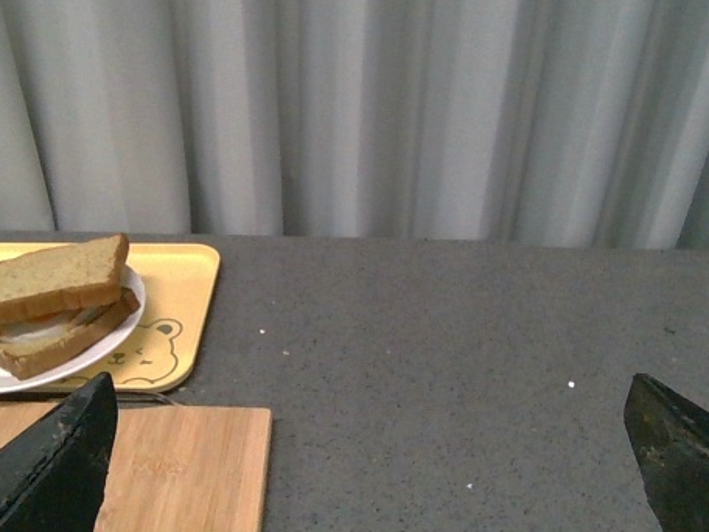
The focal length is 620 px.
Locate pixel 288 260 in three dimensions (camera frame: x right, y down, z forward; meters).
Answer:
(-0.074, -0.006, 0.688)

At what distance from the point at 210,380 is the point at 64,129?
0.348 meters

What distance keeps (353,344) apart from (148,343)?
0.605 ft

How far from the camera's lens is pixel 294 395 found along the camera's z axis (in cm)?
50.2

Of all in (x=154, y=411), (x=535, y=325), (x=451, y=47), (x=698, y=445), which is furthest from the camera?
(x=451, y=47)

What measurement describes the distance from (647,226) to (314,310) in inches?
16.40

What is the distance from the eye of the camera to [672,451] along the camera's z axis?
0.303 ft

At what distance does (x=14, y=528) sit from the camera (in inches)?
2.71

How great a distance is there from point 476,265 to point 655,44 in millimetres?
292

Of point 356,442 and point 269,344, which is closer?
point 356,442

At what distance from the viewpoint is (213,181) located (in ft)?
2.312

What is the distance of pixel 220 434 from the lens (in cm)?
44.0

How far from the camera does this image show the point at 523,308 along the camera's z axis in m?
0.624

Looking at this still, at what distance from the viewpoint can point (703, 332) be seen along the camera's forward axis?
606mm

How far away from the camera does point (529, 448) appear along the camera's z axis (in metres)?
0.467

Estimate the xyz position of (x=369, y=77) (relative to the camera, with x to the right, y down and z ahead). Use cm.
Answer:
(1.5, -19.8, 64.8)

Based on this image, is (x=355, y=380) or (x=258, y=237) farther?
(x=258, y=237)

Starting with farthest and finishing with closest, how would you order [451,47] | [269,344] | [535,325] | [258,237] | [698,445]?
[258,237], [451,47], [535,325], [269,344], [698,445]

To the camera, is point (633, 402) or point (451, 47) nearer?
point (633, 402)

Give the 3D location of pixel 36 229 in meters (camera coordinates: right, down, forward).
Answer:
(-0.381, -0.044, 0.713)

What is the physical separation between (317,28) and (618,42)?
0.301 metres

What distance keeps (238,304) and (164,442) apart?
0.657 feet

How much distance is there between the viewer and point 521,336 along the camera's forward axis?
0.583 metres
